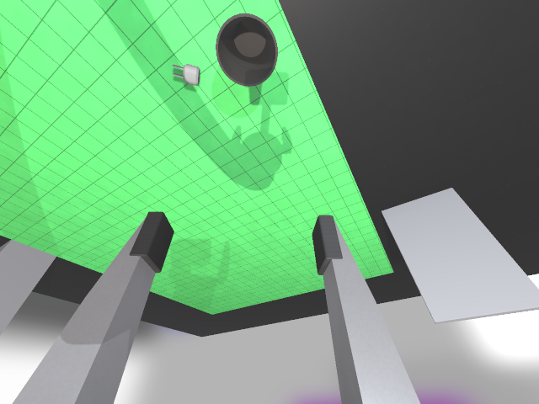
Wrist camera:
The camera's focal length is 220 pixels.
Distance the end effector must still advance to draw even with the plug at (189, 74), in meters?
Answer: Approx. 0.332 meters.
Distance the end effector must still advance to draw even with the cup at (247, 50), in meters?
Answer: Approx. 0.353 meters.
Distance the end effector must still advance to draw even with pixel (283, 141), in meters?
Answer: Approx. 0.350 meters.
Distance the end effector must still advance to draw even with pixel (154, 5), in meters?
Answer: Approx. 0.357 meters.
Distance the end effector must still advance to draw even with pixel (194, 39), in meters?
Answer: Approx. 0.356 meters.
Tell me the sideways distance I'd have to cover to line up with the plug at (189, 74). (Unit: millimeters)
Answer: It's 118 millimeters to the left.
